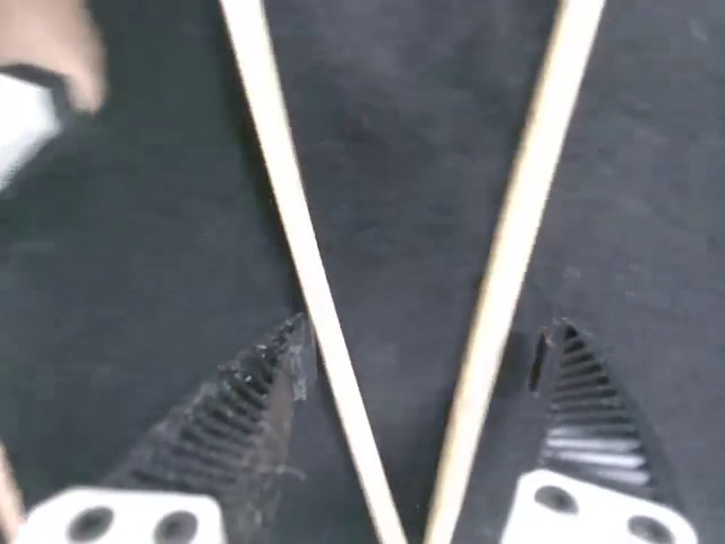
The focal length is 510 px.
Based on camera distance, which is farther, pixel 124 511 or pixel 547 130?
pixel 547 130

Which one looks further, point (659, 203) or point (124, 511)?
point (659, 203)

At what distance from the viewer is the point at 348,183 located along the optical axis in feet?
0.39

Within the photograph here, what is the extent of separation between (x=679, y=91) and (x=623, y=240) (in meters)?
0.04

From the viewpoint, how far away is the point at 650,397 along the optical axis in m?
0.14

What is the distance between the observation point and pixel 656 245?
4.99 inches

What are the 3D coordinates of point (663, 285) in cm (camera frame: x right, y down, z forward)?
(7.3, 0.3, 12.9)

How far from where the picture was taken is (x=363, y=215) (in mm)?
121

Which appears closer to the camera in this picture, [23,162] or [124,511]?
[124,511]

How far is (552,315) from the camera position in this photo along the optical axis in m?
0.13

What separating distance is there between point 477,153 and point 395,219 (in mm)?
24

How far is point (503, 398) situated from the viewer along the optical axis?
134mm

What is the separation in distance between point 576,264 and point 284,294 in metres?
0.07

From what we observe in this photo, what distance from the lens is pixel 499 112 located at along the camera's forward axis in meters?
0.12

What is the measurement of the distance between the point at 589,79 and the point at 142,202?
107mm

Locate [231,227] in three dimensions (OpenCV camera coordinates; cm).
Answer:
(-3.3, -1.1, 12.1)

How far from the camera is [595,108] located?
0.390ft

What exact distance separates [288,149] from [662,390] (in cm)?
11.4

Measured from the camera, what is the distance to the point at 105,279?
122 millimetres

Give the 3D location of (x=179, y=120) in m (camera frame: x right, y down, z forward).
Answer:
(-0.043, -0.034, 0.115)
